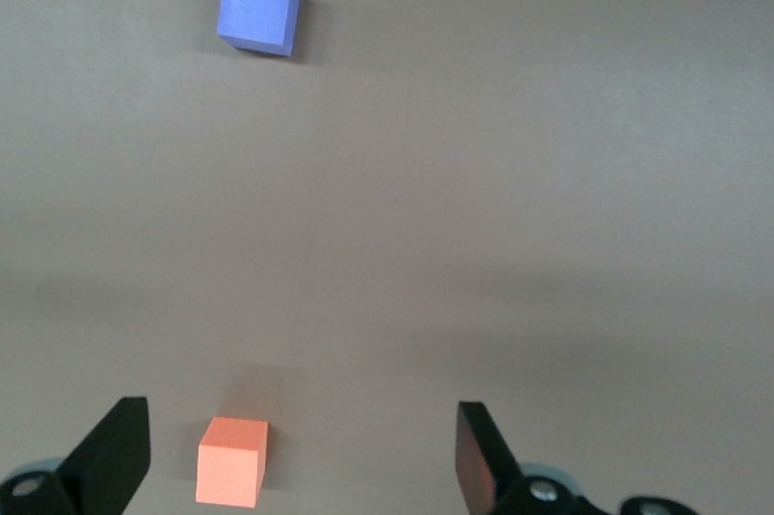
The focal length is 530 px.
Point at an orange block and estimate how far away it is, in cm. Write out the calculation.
Position in the image: (231, 461)
Edges: (199, 459), (264, 465)
Size in pixels = √((264 - 199)² + (465 - 459)²) = 65 px
Actual size ≈ 6.6 cm
Depth = focal length · actual size / size in pixels = 530 · 6.6 / 65 = 53.8 cm
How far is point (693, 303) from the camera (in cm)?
54.9
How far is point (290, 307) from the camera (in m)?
0.557
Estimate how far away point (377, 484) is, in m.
0.587
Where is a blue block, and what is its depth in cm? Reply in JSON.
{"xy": [259, 12], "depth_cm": 45.8}
